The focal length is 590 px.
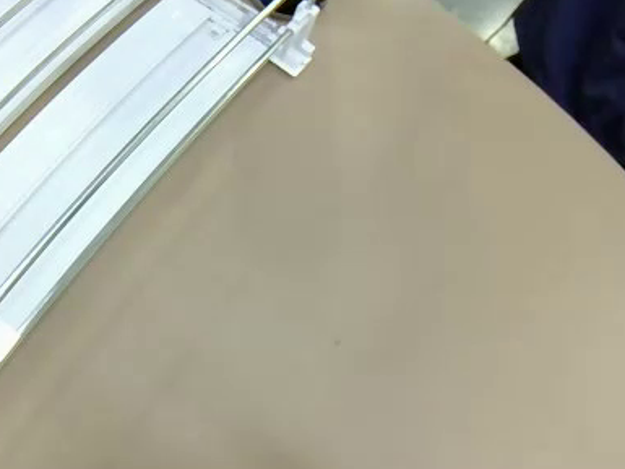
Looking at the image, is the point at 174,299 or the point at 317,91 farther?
the point at 317,91

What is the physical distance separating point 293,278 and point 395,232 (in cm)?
5.9

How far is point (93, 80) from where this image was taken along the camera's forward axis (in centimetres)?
27.1

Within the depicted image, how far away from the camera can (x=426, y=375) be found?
0.276 meters

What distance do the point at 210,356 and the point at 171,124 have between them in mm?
111

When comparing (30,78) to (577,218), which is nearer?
(30,78)

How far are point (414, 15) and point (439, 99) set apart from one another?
0.061 m

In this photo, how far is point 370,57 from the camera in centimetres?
32.7

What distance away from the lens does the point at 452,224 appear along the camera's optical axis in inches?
12.07

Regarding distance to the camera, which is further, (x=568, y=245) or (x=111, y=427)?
(x=568, y=245)

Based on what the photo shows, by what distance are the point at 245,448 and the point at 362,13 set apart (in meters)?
0.250

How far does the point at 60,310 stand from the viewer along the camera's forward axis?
0.777 feet

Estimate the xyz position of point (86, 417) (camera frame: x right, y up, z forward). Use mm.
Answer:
(-94, -76, 226)

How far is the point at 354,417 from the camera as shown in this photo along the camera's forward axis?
0.260 meters

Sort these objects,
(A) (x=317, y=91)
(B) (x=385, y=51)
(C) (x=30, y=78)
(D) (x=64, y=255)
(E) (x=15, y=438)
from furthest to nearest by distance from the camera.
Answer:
(B) (x=385, y=51) > (A) (x=317, y=91) > (C) (x=30, y=78) > (D) (x=64, y=255) > (E) (x=15, y=438)

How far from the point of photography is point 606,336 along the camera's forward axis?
0.318 metres

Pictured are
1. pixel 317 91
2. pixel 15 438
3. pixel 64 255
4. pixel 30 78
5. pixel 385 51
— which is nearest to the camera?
pixel 15 438

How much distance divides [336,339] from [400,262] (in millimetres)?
52

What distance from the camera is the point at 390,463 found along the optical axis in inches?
10.14

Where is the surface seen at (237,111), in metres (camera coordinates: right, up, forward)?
(-0.036, 0.062, 0.292)

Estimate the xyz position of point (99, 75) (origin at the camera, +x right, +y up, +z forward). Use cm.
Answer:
(-10.2, 8.1, 27.3)

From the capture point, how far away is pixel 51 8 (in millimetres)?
278

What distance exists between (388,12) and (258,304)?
0.199 metres
